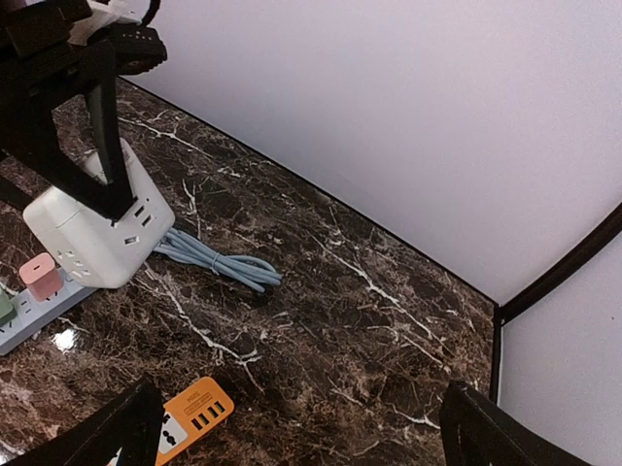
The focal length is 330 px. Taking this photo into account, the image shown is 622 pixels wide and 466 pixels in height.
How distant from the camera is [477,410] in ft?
0.234

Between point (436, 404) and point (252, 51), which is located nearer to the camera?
point (436, 404)

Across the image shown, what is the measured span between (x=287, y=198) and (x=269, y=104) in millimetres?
194

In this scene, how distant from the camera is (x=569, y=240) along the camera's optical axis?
50.8 centimetres

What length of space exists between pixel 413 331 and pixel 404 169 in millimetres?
289

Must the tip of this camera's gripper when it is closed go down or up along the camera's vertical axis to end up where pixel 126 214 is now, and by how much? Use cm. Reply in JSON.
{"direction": "up", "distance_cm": 6.1}

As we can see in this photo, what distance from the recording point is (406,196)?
0.616 m

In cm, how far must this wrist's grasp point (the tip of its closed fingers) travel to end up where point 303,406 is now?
31.5

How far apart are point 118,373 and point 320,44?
0.575 meters

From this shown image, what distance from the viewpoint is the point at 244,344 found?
395 mm

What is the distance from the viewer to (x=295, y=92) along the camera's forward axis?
584 mm

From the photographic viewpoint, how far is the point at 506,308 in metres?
0.639

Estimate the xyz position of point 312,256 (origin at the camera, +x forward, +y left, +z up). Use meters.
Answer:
(0.530, -0.017, -0.037)

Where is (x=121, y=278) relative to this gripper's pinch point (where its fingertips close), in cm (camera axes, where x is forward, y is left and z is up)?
(4.8, 8.6, 3.1)

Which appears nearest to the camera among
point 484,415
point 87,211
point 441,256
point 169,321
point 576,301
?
point 484,415

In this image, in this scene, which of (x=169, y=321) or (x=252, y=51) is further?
(x=252, y=51)

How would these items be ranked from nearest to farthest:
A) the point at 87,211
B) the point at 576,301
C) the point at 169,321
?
the point at 87,211, the point at 169,321, the point at 576,301

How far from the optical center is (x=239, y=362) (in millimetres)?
377

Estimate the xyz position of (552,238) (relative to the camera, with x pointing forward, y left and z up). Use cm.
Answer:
(52.5, -49.1, -0.9)

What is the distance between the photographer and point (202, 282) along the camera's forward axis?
16.89 inches

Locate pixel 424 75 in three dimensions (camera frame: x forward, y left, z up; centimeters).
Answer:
(47.5, -19.9, 25.8)

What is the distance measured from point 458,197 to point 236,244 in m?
0.405

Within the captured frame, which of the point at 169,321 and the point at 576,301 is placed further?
the point at 576,301

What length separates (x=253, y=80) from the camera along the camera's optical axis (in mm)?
600

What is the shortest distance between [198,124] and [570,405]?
0.861 metres

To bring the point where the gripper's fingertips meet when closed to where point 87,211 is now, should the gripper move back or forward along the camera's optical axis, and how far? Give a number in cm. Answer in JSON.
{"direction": "forward", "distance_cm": 3.2}

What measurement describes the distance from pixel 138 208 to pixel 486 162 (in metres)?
0.554
